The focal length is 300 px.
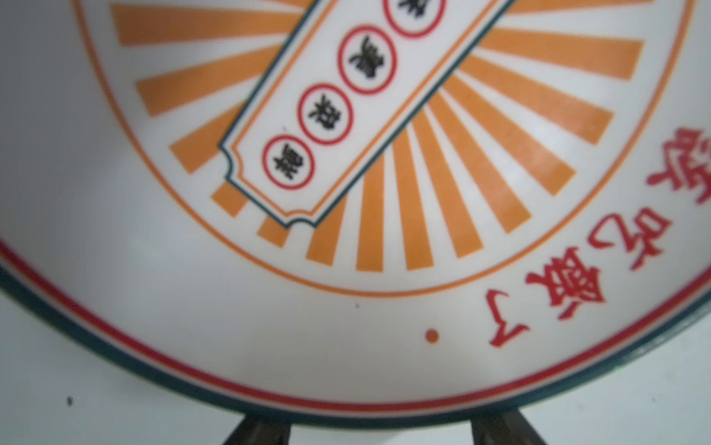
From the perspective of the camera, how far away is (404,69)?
61 millimetres

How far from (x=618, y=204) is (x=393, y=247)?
0.05 meters

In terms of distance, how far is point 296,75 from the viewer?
0.06 m

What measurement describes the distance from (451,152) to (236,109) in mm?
48

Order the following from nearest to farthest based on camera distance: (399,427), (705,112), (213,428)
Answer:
(705,112) → (399,427) → (213,428)

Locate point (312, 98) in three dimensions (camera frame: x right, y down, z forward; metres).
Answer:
(-0.009, -0.025, 0.064)

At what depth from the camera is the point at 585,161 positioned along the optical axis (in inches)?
2.37

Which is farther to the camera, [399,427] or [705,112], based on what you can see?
[399,427]

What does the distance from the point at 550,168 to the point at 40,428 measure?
170 millimetres

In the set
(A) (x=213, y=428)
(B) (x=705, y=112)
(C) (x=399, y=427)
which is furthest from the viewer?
(A) (x=213, y=428)

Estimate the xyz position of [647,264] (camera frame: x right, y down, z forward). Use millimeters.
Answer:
(62, 8, 58)

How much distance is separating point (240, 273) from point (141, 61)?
0.05 m

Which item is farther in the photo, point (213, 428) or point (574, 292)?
point (213, 428)

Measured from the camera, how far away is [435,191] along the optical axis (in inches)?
2.69

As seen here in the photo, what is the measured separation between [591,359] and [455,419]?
34mm

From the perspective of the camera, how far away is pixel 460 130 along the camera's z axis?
6.4 cm

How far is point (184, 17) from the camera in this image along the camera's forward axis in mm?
61

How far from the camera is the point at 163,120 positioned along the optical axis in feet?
0.22

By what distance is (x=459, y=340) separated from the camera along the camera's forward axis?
0.07 metres

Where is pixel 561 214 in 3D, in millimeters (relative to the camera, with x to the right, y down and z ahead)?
(47, -2, 64)

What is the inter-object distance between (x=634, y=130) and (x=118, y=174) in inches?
4.27

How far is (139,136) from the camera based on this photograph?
0.220ft
